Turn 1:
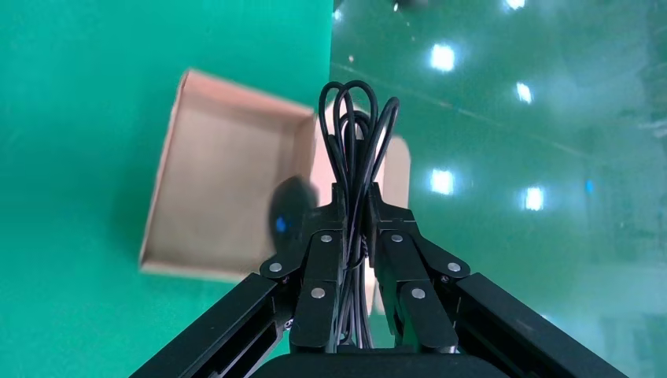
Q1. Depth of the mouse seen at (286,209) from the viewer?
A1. 444 mm

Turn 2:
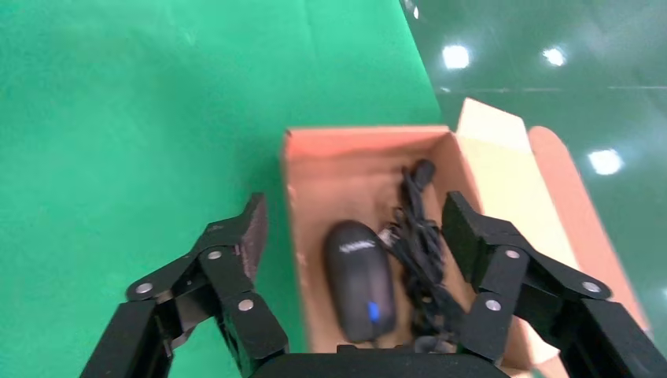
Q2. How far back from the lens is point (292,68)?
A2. 391 mm

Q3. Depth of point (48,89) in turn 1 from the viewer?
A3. 357 mm

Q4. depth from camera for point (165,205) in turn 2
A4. 300 mm

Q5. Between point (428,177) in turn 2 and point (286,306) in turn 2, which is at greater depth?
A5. point (428,177) in turn 2

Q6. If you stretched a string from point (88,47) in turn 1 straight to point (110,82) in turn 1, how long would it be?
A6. 44 mm

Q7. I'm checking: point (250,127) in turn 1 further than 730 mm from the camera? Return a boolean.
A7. false

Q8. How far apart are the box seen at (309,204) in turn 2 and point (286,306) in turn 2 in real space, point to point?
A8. 94 mm

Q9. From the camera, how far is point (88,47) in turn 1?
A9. 380 mm

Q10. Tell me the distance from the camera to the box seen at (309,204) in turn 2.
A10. 328 mm

